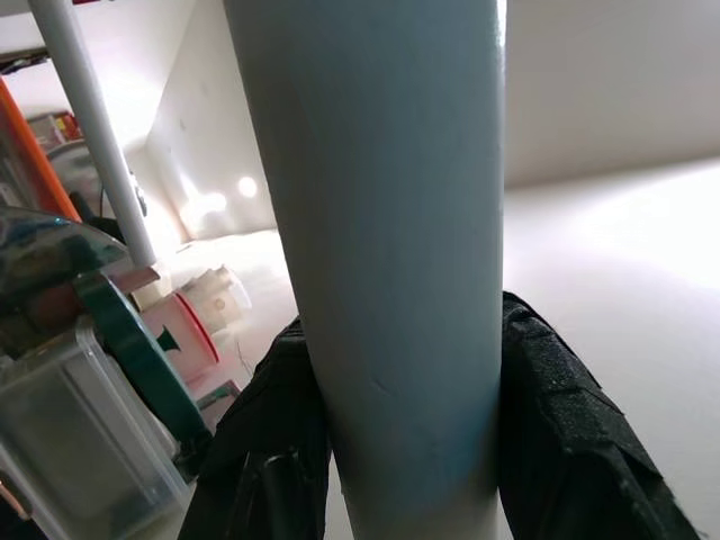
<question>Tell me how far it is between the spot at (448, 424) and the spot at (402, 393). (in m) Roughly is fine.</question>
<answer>0.01 m</answer>
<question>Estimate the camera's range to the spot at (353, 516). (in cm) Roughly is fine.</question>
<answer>8 cm</answer>
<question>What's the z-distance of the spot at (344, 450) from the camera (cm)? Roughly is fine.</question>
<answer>7 cm</answer>
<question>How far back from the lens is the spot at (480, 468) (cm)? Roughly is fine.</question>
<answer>7 cm</answer>
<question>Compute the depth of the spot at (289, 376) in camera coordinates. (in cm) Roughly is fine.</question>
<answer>7 cm</answer>
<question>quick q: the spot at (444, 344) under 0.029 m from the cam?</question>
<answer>No</answer>
